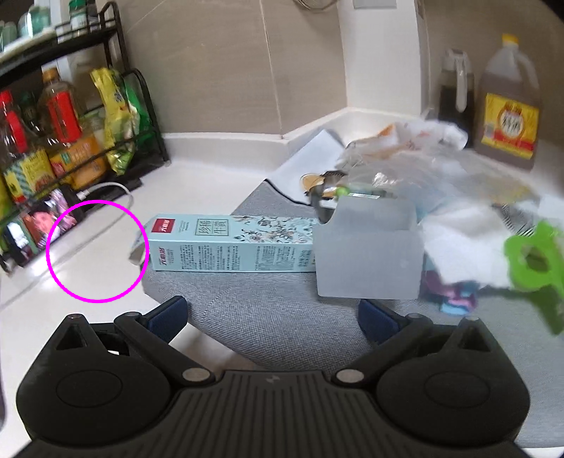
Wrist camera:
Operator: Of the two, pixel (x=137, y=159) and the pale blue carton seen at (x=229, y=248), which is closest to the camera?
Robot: The pale blue carton seen at (x=229, y=248)
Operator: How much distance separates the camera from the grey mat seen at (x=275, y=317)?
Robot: 0.155 m
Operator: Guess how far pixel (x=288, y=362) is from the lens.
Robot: 0.134 m
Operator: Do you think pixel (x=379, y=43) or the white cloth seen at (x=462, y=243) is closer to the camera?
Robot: The white cloth seen at (x=462, y=243)
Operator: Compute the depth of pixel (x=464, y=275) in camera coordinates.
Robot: 0.133 m
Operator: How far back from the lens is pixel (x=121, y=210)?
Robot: 0.369 m
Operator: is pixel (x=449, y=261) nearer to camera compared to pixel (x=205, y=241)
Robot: Yes
